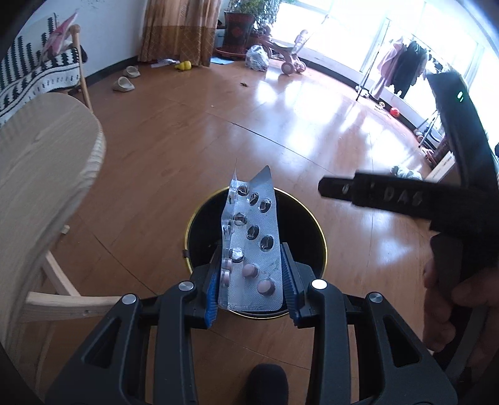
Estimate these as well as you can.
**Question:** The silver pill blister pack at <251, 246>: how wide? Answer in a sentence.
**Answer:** I'd say 3.1 cm.

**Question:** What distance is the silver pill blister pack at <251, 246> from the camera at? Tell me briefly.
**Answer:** Roughly 9.9 cm.

